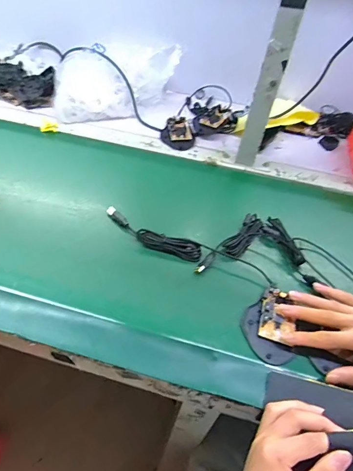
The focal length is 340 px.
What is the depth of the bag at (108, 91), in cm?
82.0
